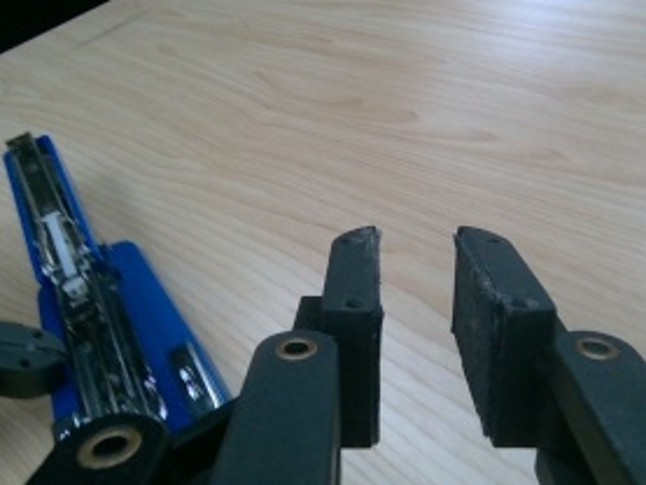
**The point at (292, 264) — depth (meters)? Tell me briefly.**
The z-distance from the camera to the point at (292, 264) is 0.236 meters.

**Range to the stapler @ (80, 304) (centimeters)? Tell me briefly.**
Along the camera's viewing axis, the stapler @ (80, 304) is 20.3 centimeters out.

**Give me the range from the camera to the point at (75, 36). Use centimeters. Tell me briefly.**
Along the camera's viewing axis, the point at (75, 36) is 50.4 centimeters out.

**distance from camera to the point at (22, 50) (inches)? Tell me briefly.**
From the lens, the point at (22, 50) is about 19.9 inches away.

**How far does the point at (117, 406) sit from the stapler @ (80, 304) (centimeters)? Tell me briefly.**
Measured in 3D, the distance from the stapler @ (80, 304) to the point at (117, 406) is 4.9 centimeters.

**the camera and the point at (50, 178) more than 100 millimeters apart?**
Yes

